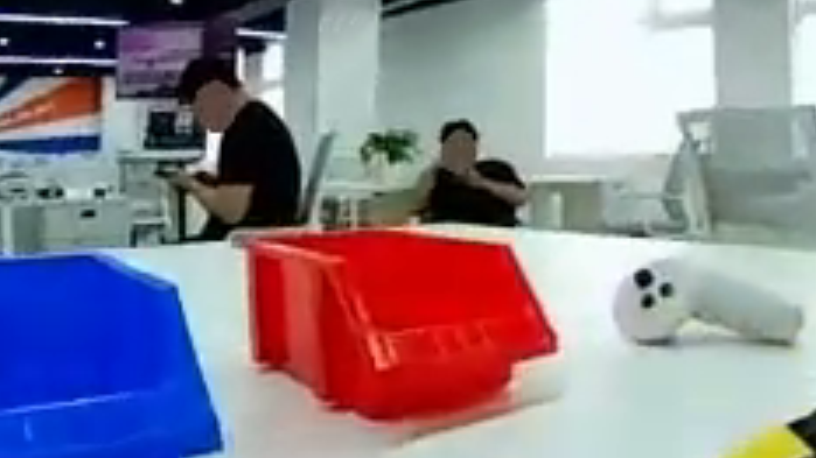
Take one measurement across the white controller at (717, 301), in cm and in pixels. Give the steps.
True size ≈ 12.0 cm
Opposite edges: (614, 299), (789, 303)
Size in pixels = sqrt((789 - 614)^2 + (303 - 299)^2) = 175 px
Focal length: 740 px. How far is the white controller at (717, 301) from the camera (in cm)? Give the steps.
Distance from the camera = focal length * true size / size in pixels = 740 * 12.0 / 175 = 50.7 cm
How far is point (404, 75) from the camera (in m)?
6.527
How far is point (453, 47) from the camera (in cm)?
620.5
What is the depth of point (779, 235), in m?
1.617
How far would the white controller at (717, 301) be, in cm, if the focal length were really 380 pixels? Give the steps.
Distance from the camera = focal length * true size / size in pixels = 380 * 12.0 / 175 = 26.1 cm
